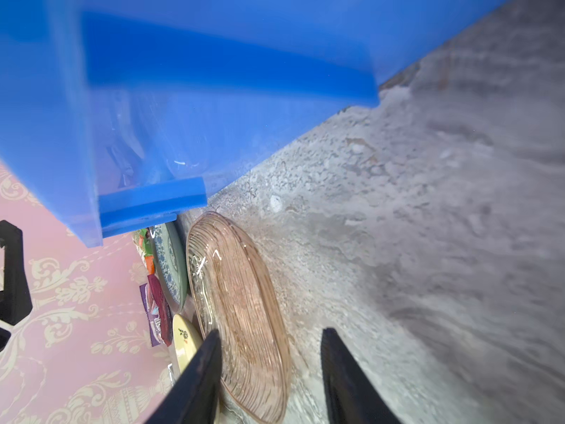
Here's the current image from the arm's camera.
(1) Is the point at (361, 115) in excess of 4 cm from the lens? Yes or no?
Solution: yes
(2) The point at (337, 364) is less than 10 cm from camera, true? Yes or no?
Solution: yes
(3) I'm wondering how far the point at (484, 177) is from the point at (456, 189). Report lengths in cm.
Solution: 0.7 cm
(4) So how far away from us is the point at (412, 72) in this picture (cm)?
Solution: 7.7 cm
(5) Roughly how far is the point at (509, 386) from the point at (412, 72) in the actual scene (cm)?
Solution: 9.3 cm
